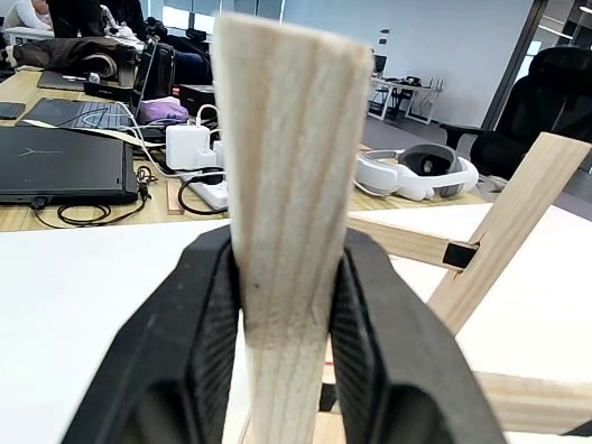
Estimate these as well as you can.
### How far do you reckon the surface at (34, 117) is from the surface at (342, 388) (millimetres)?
1050

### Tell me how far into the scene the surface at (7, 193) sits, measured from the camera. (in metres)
0.457

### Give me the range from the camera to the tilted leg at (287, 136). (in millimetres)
62

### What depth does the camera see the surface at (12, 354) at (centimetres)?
26.3

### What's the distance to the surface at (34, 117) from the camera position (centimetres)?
83.0

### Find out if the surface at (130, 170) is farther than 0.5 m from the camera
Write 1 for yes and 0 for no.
1

